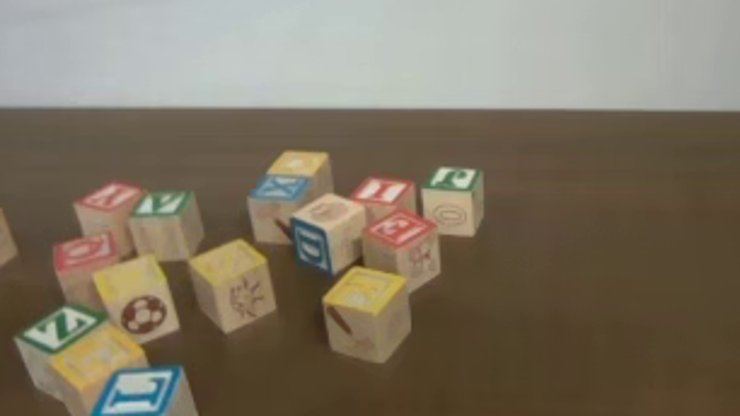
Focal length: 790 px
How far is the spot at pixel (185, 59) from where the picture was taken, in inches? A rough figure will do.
26
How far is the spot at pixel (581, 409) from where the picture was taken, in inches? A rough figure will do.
13
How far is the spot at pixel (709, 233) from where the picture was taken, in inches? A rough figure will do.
17
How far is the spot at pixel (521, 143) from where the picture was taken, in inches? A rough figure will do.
22
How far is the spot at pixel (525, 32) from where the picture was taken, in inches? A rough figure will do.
23
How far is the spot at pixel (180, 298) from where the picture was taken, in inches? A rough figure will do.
17
